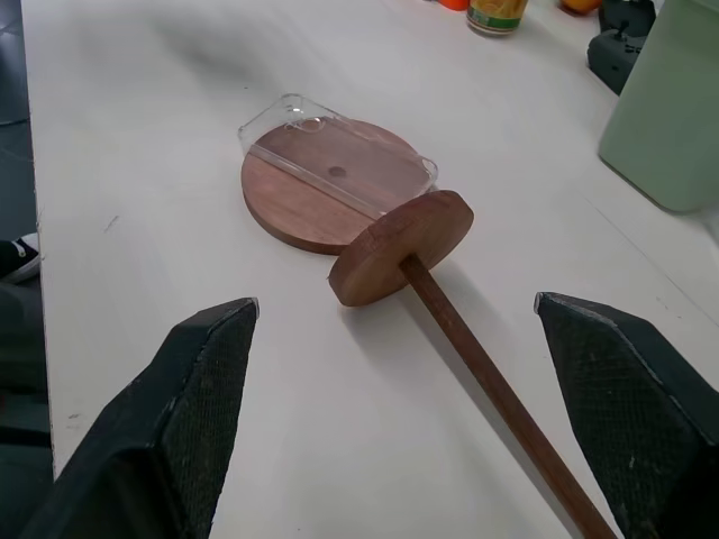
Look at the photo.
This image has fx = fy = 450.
Say the depth of the spot at x=629, y=437. Roughly 69 mm from the viewpoint.
Does the camera see the spot at x=317, y=172 from a shorter distance than the spot at x=625, y=23? Yes or no? Yes.
Work out how far the spot at x=363, y=134 is from the camera's viewpoint. Depth: 352 mm.
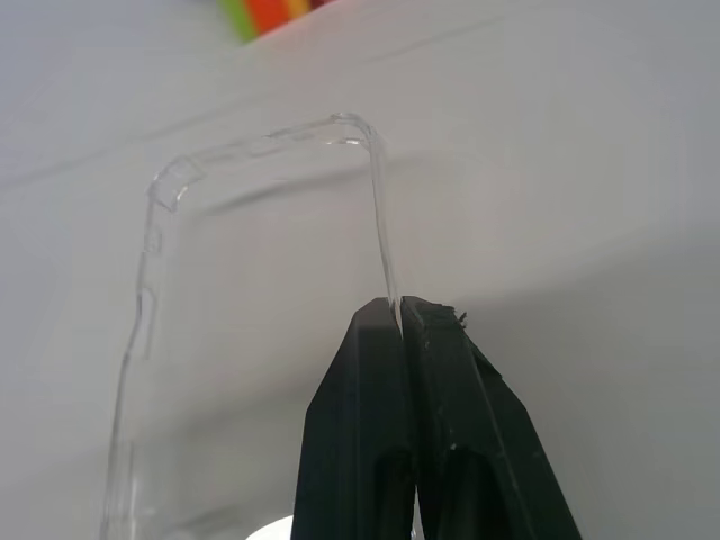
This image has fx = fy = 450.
Say the depth of the spot at x=530, y=287. Roughly 127 mm from the viewpoint.
Does the camera see the spot at x=437, y=388 from a shorter distance than the spot at x=413, y=55? Yes or no? Yes.
Work out how far the spot at x=411, y=57 is from the camera's viewpoint. Depth: 200 mm.
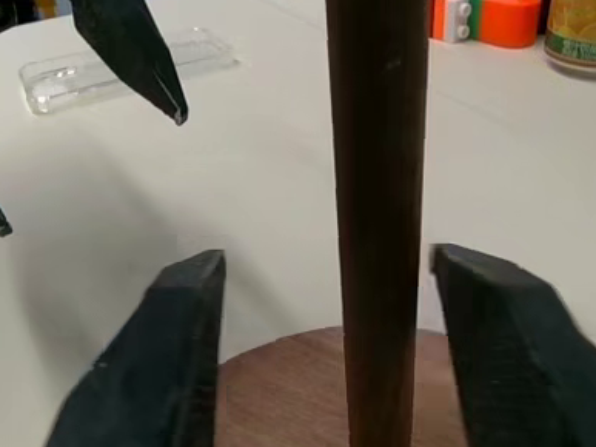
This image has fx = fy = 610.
Say the depth of the spot at x=8, y=372. Roughly 204 mm from the viewpoint.
Does the camera see the spot at x=137, y=176 from a shorter distance than the spot at x=402, y=5? Yes or no? No.
Work out how far the spot at x=85, y=188 is from the camera's viewpoint. Depth: 305 mm.
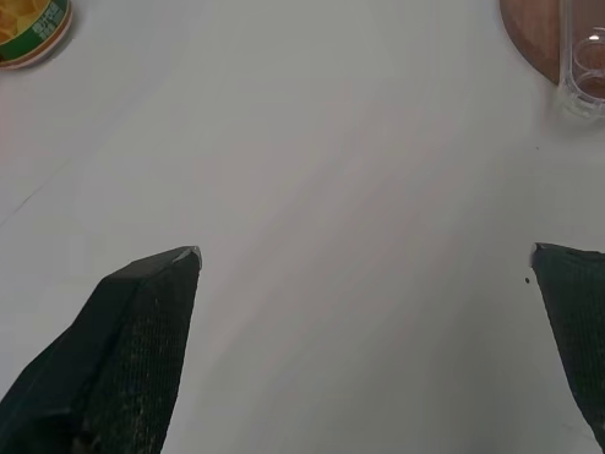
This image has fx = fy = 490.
Say the depth of the spot at x=52, y=345. Roughly 68 mm from the viewpoint.
Does the camera see the spot at x=278, y=326 from a shorter distance than the spot at x=96, y=333? Yes or no? No.
Work out how far the spot at x=587, y=91 is from the camera's viewpoint. Depth: 178 mm.
